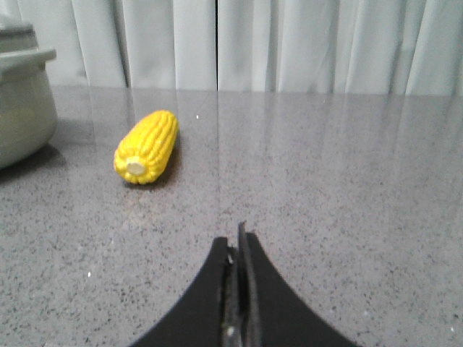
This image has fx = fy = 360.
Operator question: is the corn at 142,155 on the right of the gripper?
No

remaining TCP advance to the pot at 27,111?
27.1cm

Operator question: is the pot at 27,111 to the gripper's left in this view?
Yes

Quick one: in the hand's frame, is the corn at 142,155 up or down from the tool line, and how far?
3.9cm down

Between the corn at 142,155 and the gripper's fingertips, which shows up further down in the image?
The gripper's fingertips

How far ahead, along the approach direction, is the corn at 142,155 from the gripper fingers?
22.2cm

